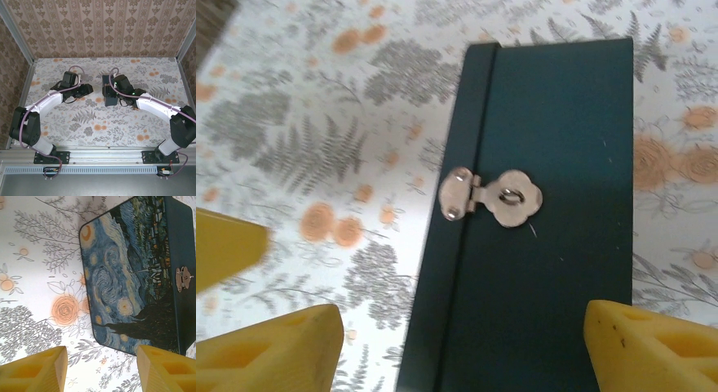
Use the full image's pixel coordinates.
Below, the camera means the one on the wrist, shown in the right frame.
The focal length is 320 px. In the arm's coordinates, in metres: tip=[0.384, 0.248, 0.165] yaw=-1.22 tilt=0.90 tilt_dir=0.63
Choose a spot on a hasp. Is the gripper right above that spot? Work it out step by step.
Hasp: at (489, 196)
Spot straight below the gripper: (485, 320)
Error right in the picture ≈ 0.006 m
Error up in the picture ≈ 0.045 m
Picture right, in the arm's axes = (cos(yaw), sin(yaw)) = (cos(-1.22), sin(-1.22)) = (0.344, -0.939)
Picture up, in the arm's axes = (-sin(yaw), cos(yaw)) = (0.939, 0.344)
Move = error right * picture right + error up * picture up = 0.006 * (0.344, -0.939) + 0.045 * (0.939, 0.344) = (0.044, 0.010) m
New position = tip + move = (0.384, 0.248) + (0.044, 0.010) = (0.428, 0.258) m
Distance to move = sqrt(0.044^2 + 0.010^2) = 0.045 m
Lined up (within 0.02 m)? 0.045 >= 0.02, so no
